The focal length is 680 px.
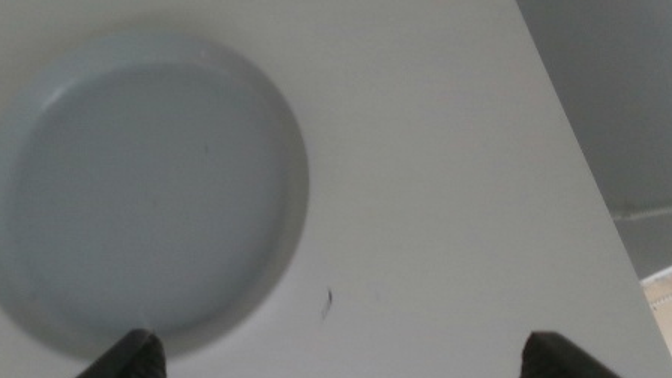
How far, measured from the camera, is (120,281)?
0.374 metres

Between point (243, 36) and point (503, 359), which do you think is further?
point (243, 36)

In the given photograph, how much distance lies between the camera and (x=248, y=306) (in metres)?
0.363

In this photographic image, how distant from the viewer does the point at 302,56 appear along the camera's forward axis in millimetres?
411

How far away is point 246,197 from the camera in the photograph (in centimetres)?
38.5

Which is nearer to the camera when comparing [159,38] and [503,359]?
[503,359]

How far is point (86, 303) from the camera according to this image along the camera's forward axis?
1.215ft

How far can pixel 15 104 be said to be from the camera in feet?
1.295

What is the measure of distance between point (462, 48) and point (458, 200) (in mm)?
94

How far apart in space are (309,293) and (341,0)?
18.2 cm

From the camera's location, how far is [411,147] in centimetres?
39.2

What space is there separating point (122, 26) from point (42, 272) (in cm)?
16.0

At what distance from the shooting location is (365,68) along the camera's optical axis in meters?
0.408

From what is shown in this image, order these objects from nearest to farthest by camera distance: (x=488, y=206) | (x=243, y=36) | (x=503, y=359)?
1. (x=503, y=359)
2. (x=488, y=206)
3. (x=243, y=36)

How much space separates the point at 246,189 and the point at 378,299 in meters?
0.097

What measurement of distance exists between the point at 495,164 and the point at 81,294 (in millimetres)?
243

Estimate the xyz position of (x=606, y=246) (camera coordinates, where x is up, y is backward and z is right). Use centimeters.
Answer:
(-3.1, -37.2, 14.5)

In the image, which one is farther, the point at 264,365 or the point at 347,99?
the point at 347,99

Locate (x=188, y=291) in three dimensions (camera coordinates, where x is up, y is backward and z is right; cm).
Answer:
(-5.7, -37.1, -8.2)

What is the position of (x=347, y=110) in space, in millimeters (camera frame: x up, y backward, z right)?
(46, -399, 7)

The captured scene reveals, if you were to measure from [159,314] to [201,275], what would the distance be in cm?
3.1

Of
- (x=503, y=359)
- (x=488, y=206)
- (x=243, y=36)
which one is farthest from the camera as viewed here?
(x=243, y=36)

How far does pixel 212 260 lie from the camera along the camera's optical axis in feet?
1.231
